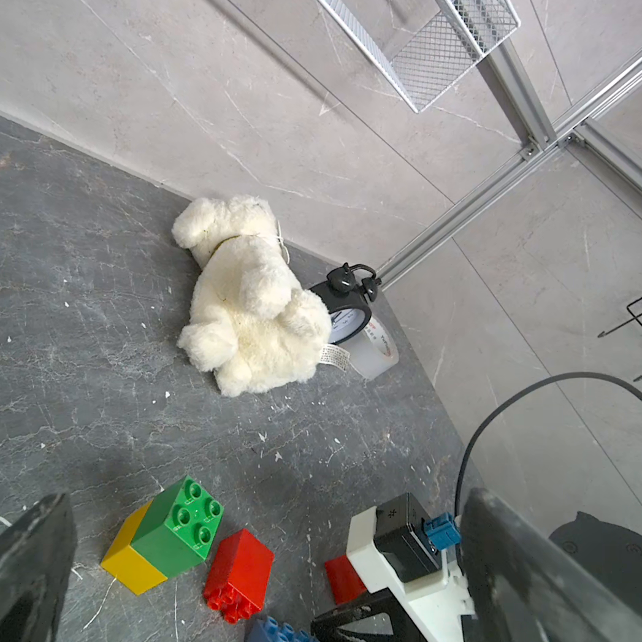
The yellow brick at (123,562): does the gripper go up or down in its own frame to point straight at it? down
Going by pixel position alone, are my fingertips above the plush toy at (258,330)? no
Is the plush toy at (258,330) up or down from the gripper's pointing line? down
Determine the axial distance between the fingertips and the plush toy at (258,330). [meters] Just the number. 0.292
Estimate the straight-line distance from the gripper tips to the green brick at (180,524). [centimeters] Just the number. 16.0
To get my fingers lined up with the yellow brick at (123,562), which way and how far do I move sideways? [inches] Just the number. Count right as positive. -3.5
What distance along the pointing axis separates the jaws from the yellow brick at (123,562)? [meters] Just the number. 0.094
